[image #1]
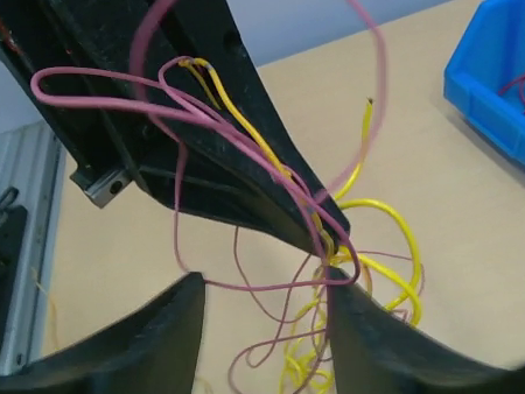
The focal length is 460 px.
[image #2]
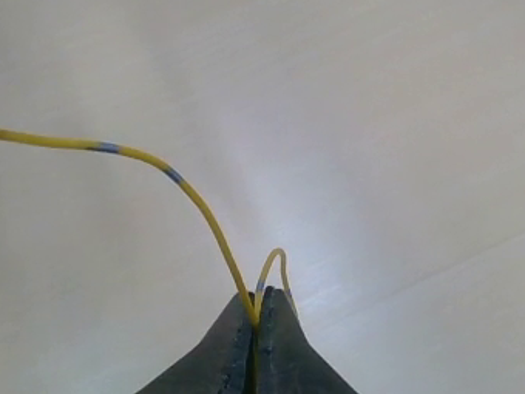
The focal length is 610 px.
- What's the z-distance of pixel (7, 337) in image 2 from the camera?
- The depth is 31.4 centimeters.
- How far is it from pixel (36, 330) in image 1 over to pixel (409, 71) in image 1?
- Roughly 49.8 centimeters.
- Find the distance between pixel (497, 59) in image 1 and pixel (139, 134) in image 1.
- Straight line: 41.4 centimeters.
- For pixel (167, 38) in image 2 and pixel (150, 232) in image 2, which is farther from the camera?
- Pixel (167, 38) in image 2 is further away.
